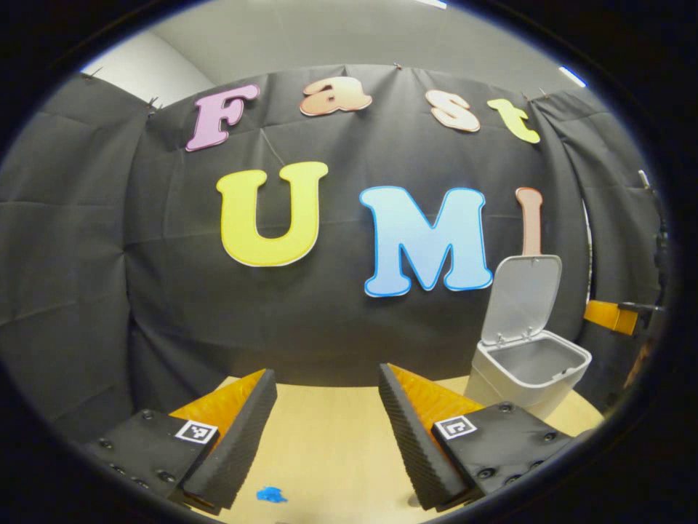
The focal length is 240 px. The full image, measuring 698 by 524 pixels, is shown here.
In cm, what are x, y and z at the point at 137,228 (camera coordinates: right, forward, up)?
(-81.6, 61.6, 16.0)

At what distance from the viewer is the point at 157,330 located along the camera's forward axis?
24.58 inches

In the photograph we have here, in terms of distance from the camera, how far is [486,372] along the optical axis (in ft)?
1.07

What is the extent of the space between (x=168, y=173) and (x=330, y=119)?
0.63m

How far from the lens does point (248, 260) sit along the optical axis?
0.61m

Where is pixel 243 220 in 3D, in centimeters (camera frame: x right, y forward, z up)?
(-30.3, 61.3, 14.0)

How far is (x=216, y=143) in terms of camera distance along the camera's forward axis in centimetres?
61.6

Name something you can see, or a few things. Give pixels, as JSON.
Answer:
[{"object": "wooden desktop", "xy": [323, 444]}]

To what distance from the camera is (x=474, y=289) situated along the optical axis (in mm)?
600

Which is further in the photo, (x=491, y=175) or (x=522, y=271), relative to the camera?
(x=491, y=175)

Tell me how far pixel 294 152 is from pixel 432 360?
2.721ft

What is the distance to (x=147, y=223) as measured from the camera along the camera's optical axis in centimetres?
61.6

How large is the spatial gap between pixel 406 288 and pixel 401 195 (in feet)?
0.94

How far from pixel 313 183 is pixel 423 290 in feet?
1.49

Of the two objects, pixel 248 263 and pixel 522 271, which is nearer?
pixel 522 271

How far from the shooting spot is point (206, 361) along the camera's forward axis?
63.0 cm

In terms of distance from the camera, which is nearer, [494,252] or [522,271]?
[522,271]

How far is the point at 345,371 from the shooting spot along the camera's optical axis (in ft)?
2.07
